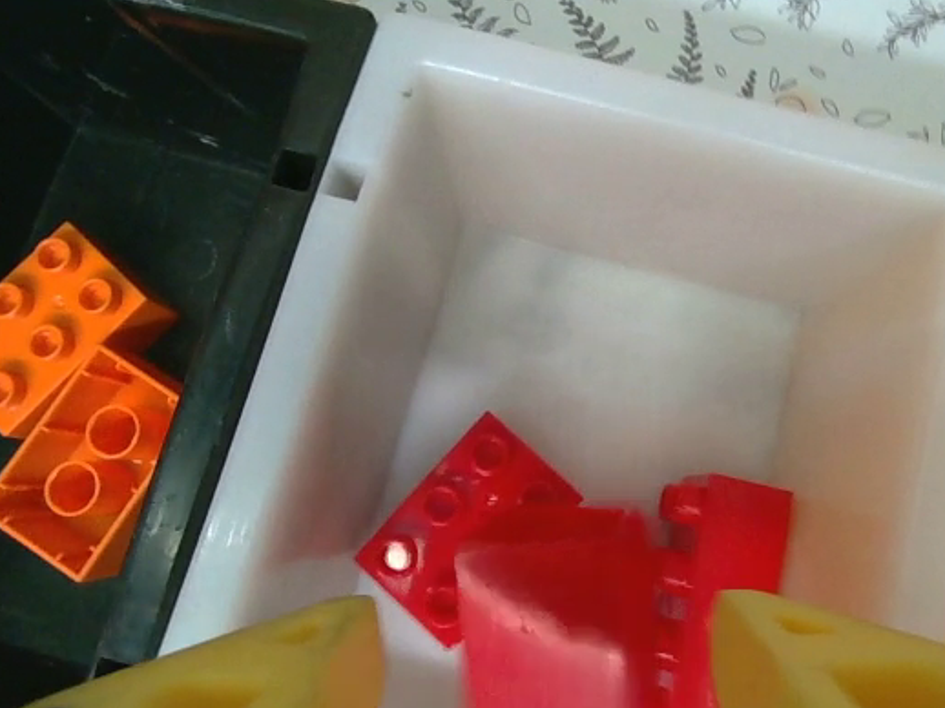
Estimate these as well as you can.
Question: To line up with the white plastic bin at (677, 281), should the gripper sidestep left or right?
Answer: Right

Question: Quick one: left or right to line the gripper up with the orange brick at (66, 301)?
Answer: Left

